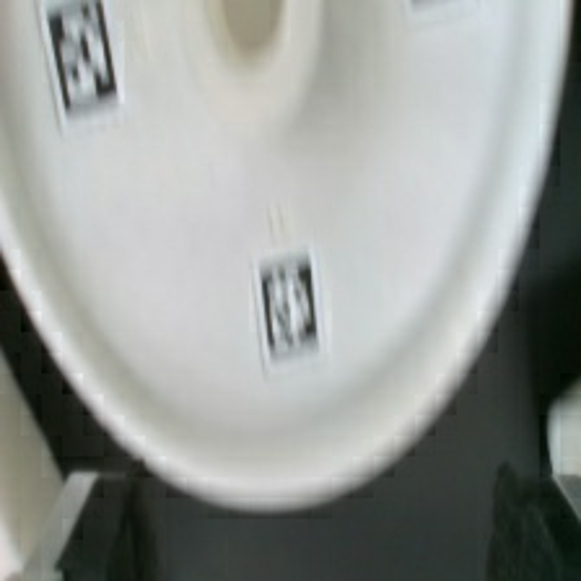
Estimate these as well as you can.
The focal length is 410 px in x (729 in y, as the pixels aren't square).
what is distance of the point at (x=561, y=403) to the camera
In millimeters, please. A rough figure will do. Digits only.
173
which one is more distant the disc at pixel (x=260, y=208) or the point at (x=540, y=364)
point at (x=540, y=364)
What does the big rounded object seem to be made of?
Probably white plastic
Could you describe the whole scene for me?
A smooth white rounded piece with a raised rim fills most of the view, with a round raised part near the top and printed marker tags on its surface. Behind it is a dark grey surface, and parts of other pale and dark objects show at the lower left and lower right edges. The image is quite blurry.
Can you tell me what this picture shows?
A blurry close-up of a rounded white object with a raised rim and black-and-white square-patterned tags stuck on it, against a dark surface.
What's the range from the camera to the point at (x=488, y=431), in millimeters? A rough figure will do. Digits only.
178
